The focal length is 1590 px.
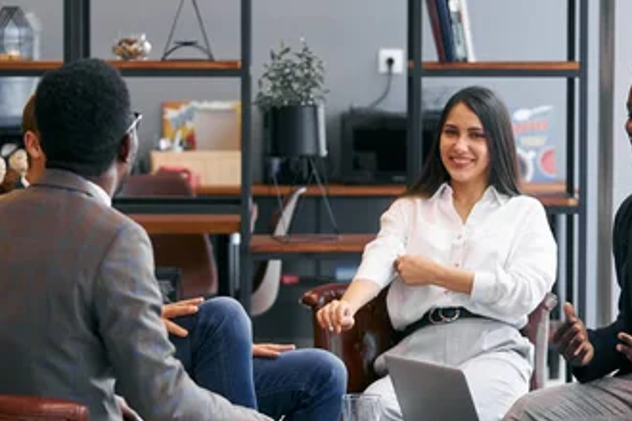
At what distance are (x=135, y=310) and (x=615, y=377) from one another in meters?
1.47

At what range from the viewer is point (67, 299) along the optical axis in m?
2.75

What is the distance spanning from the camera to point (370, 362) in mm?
4256

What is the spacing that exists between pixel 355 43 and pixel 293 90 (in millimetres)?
1945

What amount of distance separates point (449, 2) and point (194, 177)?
89.1 inches

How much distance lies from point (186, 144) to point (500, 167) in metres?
4.21

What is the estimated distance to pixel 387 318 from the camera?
169 inches

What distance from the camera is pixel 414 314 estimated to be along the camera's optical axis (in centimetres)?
419

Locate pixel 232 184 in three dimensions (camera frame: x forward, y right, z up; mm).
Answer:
(7998, -415, 129)

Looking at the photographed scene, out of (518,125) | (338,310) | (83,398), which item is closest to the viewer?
(83,398)

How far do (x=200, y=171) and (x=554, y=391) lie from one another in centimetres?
447

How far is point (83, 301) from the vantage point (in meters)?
2.76

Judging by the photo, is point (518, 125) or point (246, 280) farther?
point (518, 125)

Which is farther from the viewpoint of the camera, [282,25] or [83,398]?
[282,25]

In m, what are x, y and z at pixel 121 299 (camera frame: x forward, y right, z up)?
(2.75, -0.33, -0.15)

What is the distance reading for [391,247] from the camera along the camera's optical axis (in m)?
4.20

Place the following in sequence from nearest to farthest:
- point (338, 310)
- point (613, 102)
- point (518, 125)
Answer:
point (338, 310) < point (613, 102) < point (518, 125)

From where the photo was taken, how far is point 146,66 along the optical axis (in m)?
5.98

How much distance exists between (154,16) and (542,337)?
4.60 meters

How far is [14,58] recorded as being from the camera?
6.10m

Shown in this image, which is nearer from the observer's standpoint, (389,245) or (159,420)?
(159,420)

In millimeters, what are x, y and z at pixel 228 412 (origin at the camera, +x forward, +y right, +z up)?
(2995, -163, -378)

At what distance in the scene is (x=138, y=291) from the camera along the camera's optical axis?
276 cm
